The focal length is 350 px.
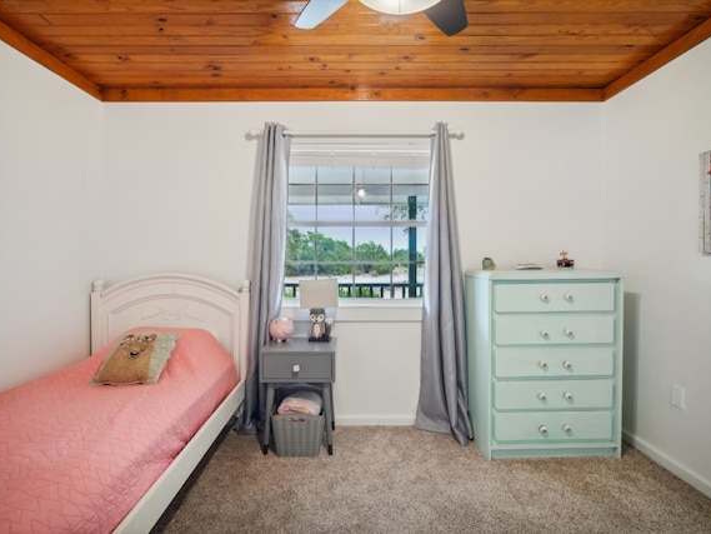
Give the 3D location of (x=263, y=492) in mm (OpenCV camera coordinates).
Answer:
(-459, 1115, 1748)

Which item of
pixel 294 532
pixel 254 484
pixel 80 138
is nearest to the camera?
pixel 294 532

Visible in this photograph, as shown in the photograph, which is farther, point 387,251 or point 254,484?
point 387,251

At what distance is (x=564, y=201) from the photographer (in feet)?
8.19

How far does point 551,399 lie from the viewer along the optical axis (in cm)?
203

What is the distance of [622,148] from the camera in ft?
7.61

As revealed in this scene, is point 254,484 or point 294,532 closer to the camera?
point 294,532

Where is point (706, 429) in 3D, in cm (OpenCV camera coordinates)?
(174, 81, 180)

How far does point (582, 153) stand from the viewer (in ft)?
8.18

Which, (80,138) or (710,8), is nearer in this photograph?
(710,8)

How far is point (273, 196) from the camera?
2331 mm

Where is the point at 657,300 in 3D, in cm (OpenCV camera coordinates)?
(172, 19, 205)

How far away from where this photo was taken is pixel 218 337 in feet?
7.67

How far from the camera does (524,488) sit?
1796 millimetres

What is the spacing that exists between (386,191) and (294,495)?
6.55 ft

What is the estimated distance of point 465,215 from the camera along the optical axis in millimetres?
2477

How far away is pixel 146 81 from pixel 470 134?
222 cm

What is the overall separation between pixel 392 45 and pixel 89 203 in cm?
216

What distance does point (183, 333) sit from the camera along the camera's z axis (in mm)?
2161

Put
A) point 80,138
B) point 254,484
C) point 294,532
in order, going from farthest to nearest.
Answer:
point 80,138 → point 254,484 → point 294,532

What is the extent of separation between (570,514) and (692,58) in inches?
92.0

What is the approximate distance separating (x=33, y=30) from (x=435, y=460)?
317 cm

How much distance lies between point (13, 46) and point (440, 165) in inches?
96.9
